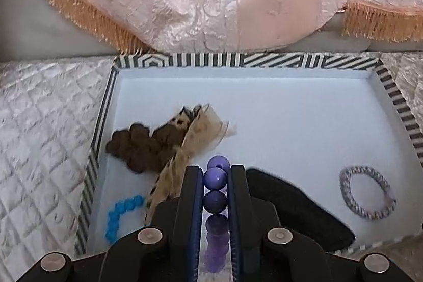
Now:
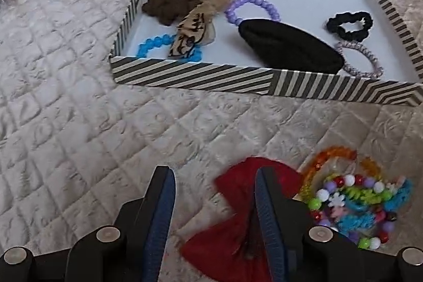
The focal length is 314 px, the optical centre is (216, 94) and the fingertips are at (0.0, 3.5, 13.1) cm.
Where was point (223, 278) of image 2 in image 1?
out of view
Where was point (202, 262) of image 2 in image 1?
out of view
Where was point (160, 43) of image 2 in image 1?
[132, 205]
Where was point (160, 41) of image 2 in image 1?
[132, 203]
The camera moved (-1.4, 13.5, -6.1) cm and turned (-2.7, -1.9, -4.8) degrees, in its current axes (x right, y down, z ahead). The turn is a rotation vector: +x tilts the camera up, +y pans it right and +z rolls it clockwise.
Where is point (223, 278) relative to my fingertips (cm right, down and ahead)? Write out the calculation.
Match in image 1: out of view, so can't triangulate
Estimated depth ≈ 17.2 cm
Right of the camera ≈ 0.5 cm
Down from the camera ≈ 11.5 cm
From the fingertips = (right, down, depth) - fingertips = (0.5, 11.5, 17.2) - (0.0, 3.5, 13.1) = (0.5, 8.0, 4.1) cm
Between the fingers? no
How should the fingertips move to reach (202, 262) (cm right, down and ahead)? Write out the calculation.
Match in image 1: out of view, so can't triangulate
Estimated depth ≈ 17.9 cm
Right of the camera ≈ -0.9 cm
Down from the camera ≈ 10.7 cm
From the fingertips = (right, down, depth) - fingertips = (-0.9, 10.7, 17.9) - (0.0, 3.5, 13.1) = (-0.9, 7.2, 4.8) cm
Between the fingers? no
